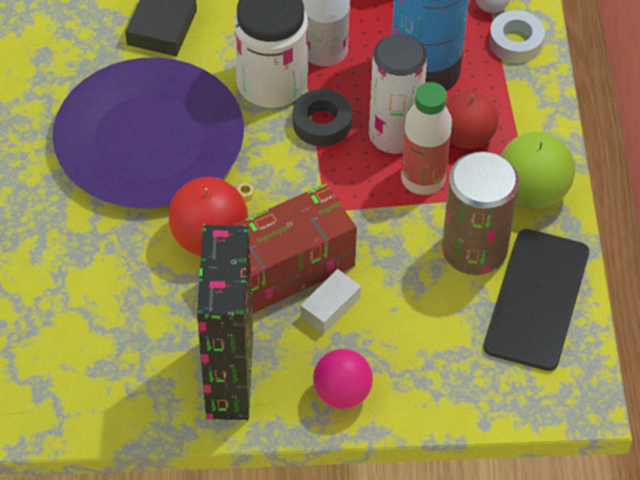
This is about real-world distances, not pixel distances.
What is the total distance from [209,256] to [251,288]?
0.15m

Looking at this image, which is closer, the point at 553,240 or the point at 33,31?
the point at 553,240

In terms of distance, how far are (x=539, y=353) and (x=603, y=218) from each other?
4.152 ft

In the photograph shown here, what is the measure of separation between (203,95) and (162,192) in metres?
0.13

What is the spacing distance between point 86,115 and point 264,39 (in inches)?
8.39

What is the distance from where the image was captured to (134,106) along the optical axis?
1.93 metres

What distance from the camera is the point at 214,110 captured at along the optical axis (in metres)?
1.92

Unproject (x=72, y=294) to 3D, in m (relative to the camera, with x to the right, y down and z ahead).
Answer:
(-0.242, 0.053, 1.796)

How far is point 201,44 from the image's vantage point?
6.495 ft

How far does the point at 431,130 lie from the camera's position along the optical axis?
178.5 cm

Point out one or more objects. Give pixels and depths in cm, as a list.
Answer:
- ball (342,378): 168.4 cm

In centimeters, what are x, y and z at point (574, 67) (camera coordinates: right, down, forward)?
(43.9, -29.8, 316.6)

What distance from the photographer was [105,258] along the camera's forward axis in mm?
1820

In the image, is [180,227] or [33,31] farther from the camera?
[33,31]

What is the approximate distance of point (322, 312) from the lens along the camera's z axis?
1.76 metres

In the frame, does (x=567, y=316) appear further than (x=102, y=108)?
No

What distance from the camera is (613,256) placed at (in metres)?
2.94

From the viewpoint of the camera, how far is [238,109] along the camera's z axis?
1909mm
